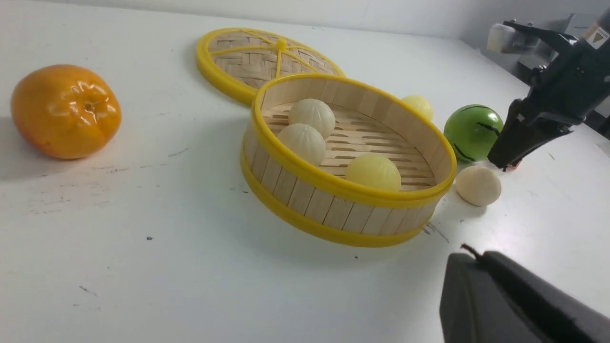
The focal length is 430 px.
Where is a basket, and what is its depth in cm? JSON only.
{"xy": [360, 216], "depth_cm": 37.6}
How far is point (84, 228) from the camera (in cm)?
33.1
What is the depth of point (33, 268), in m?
0.295
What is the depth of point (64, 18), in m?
0.576
